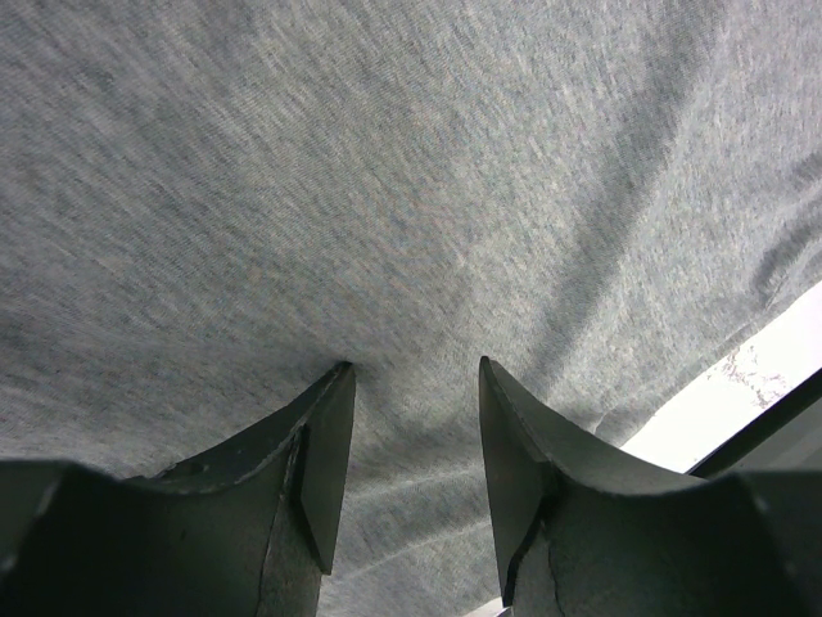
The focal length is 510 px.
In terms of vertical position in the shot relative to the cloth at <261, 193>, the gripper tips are further down.
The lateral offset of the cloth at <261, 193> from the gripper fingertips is 3.4 centimetres to the left.
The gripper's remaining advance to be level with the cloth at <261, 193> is 1.3 centimetres.
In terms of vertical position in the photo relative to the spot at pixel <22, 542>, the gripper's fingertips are further up.
